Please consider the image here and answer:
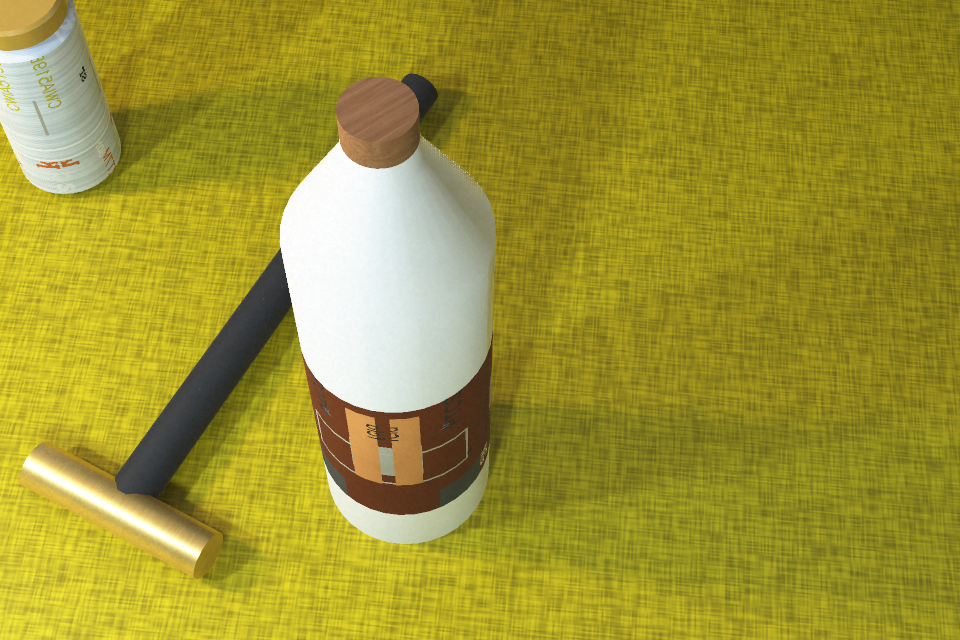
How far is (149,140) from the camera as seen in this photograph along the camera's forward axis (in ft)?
2.96

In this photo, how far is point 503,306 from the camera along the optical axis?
84.2 cm

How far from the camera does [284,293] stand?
819mm

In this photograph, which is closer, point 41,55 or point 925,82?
point 41,55

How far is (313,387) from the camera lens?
65.8cm

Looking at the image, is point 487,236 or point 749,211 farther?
point 749,211

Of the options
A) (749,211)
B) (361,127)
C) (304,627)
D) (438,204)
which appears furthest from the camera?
(749,211)

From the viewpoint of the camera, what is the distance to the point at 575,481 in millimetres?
786

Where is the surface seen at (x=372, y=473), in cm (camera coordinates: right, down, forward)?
(-5.2, 7.4, 69.3)

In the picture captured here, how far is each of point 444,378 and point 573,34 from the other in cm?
39.8

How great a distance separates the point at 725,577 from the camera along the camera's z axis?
75.9cm

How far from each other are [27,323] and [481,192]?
1.181 ft

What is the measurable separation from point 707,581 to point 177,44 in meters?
0.48

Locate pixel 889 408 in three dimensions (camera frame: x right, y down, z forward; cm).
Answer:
(23.0, 5.0, 81.0)

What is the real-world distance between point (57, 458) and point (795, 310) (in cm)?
42.2

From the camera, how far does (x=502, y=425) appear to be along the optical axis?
2.634 feet

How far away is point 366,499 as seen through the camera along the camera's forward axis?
725 millimetres

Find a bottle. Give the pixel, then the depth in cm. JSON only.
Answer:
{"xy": [394, 318], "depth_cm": 56.5}
